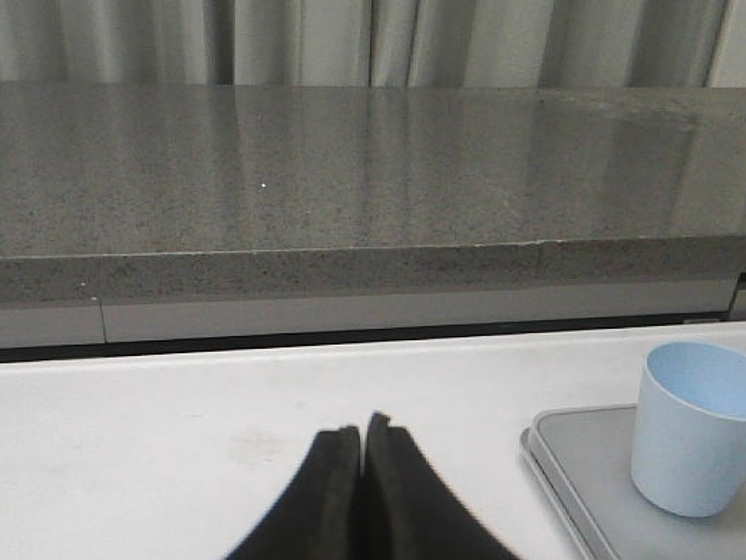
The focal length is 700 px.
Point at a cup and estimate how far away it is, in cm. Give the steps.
Position in the image: (693, 435)
Edges: (674, 511), (729, 348)
Span in pixels = √((729 - 674)² + (511 - 348)²) = 172 px
Physical span ≈ 10.0 cm
Distance = focal length × physical span / span in pixels = 700 × 10.0 / 172 = 40.7 cm
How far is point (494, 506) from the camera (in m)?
0.47
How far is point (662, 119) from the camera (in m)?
1.01
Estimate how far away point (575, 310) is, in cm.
67.1
